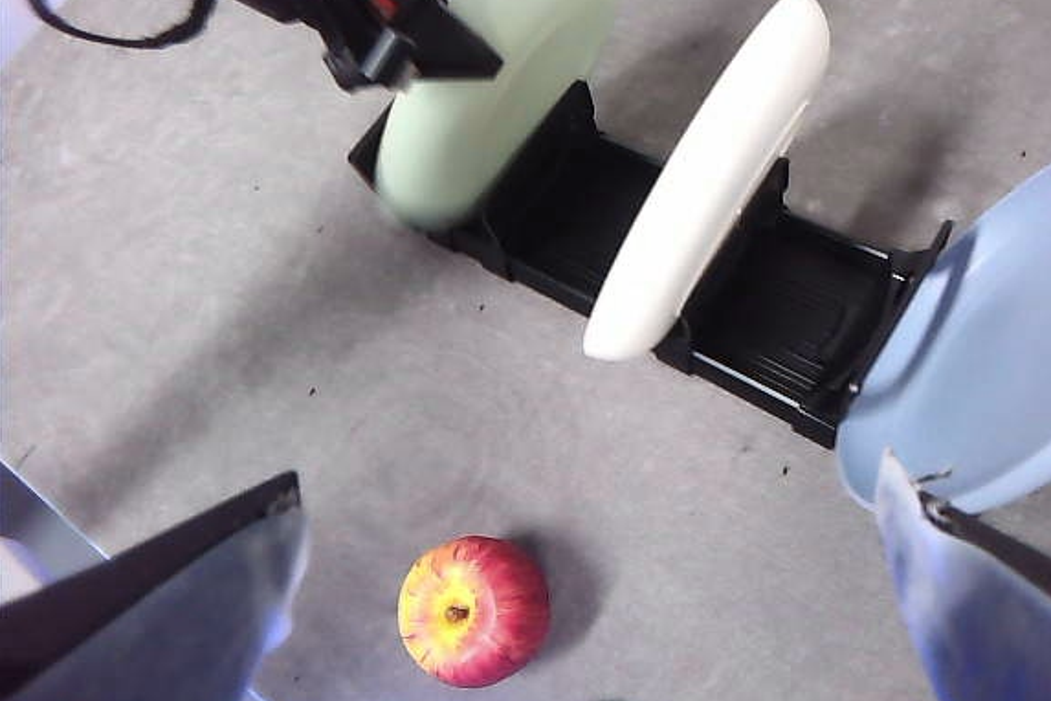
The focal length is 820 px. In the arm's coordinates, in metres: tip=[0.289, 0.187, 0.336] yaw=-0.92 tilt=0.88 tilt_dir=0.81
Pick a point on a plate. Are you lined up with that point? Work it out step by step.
Plate: pixel (507, 50)
Going straight down, the gripper lands at: (713, 689)
Offset right in the image: about -0.075 m
Offset up in the image: about 0.276 m
Image right, in the arm's axes = (cos(yaw), sin(yaw)) = (cos(-0.92), sin(-0.92)) = (0.606, -0.796)
Image up, in the arm's axes = (-sin(yaw), cos(yaw)) = (0.796, 0.606)
Move = offset right * image right + offset up * image up = -0.075 * (0.606, -0.796) + 0.276 * (0.796, 0.606) = (0.174, 0.227) m
Goal = tip + move = (0.289, 0.187) + (0.174, 0.227) = (0.463, 0.414) m
Length of the move = sqrt(0.174^2 + 0.227^2) = 0.286 m
Lined up (within 0.02 m)? 0.286 >= 0.02, so no
